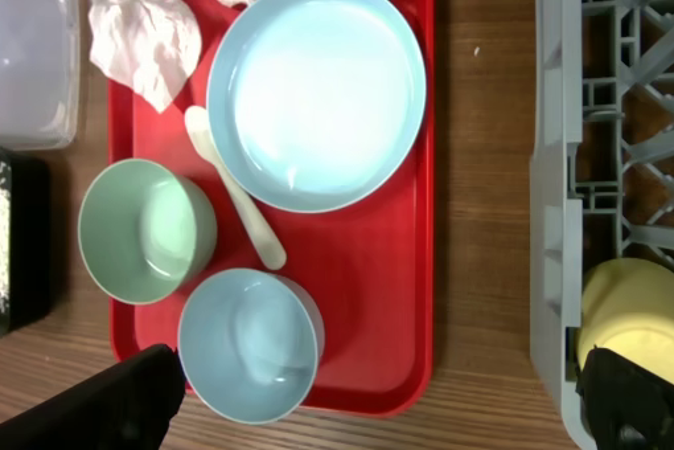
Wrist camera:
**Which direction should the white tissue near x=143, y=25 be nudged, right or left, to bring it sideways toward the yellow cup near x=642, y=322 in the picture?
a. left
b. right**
b.

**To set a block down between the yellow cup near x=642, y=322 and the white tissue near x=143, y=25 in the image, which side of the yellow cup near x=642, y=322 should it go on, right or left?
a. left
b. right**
a.

